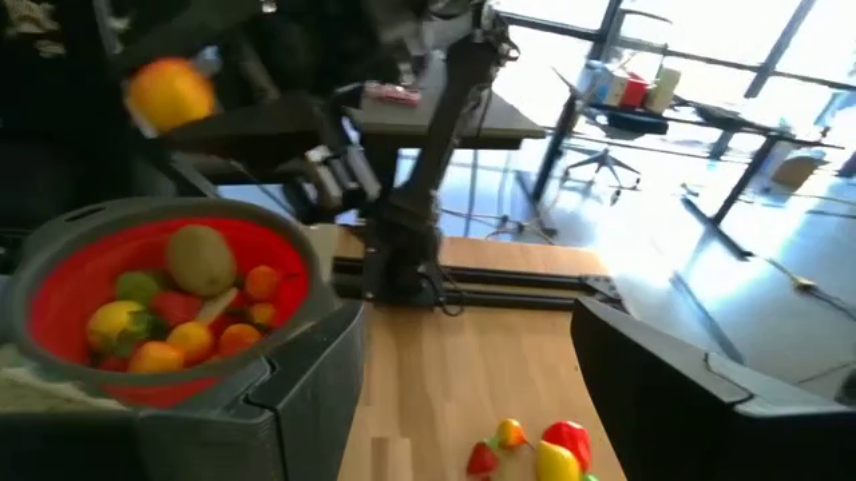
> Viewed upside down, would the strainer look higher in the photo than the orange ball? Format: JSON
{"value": "yes"}
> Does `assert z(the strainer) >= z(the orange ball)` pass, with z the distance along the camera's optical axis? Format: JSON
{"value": "yes"}
